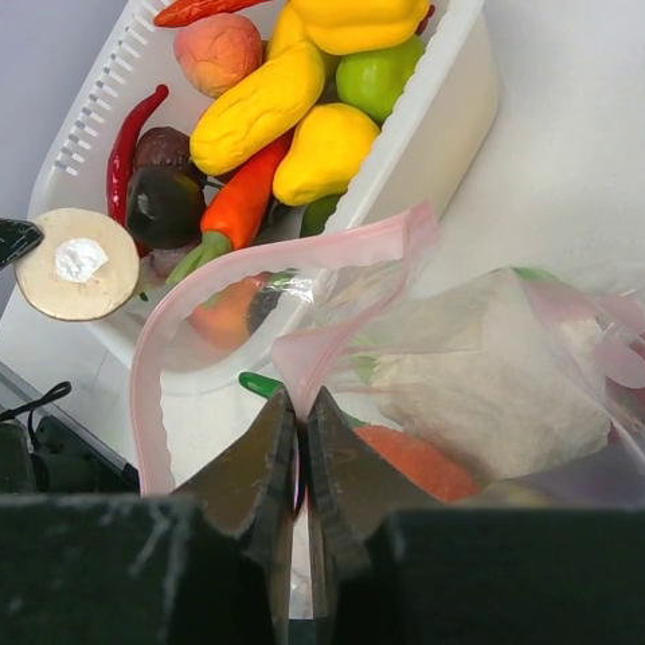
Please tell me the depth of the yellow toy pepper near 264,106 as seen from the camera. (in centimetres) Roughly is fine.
Around 41 cm.
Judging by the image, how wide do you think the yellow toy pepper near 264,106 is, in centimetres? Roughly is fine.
Roughly 5 cm.
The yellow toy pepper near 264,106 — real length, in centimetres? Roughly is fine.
12 cm or so.
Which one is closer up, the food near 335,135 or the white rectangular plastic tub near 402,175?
The white rectangular plastic tub is closest.
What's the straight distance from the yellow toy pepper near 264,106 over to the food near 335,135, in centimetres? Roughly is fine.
Estimated: 5 cm.
